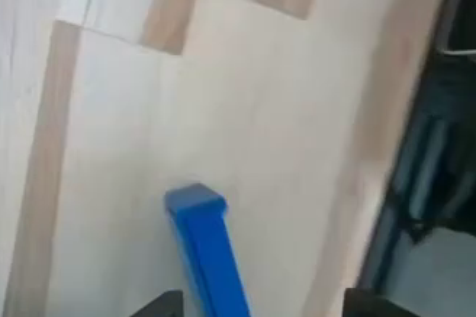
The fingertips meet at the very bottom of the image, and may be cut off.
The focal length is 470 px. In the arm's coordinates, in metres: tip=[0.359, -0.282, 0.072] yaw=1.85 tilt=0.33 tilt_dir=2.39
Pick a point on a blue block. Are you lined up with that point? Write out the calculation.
Blue block: pixel (196, 207)
Where the gripper would land: (218, 262)
Error right in the picture ≈ -0.007 m
Error up in the picture ≈ 0.019 m
Picture right, in the arm's axes = (cos(yaw), sin(yaw)) = (cos(1.85), sin(1.85)) = (-0.276, 0.961)
Picture up, in the arm's axes = (-sin(yaw), cos(yaw)) = (-0.961, -0.276)
Move = error right × picture right + error up × picture up = -0.007 × (-0.276, 0.961) + 0.019 × (-0.961, -0.276) = (-0.016, -0.012) m
New position = tip + move = (0.359, -0.282) + (-0.016, -0.012) = (0.343, -0.294) m
Length of the move = √((-0.016)² + (-0.012)²) = 0.02000 m
Lined up (within 0.02 m)? 0.02000 ≥ 0.02, so no
